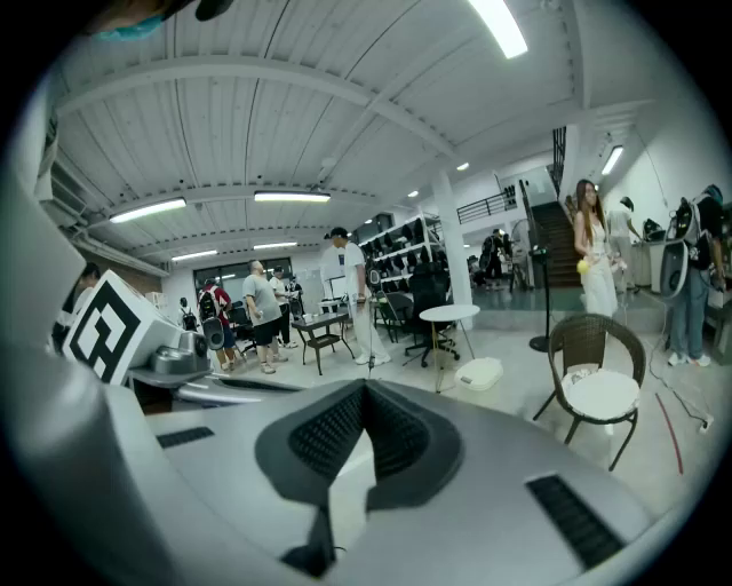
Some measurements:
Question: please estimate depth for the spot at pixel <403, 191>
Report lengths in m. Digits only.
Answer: 3.02

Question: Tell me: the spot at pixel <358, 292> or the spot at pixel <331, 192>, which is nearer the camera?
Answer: spot at pixel <358, 292>

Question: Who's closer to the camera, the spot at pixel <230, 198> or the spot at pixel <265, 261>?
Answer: spot at pixel <230, 198>

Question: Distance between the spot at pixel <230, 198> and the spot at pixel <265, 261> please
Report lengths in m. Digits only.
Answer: 2.86

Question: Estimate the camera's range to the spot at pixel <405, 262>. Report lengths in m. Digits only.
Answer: 2.85

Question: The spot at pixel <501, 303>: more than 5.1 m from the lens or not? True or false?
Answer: false

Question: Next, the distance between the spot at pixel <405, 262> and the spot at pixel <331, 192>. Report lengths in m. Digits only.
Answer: 1.91

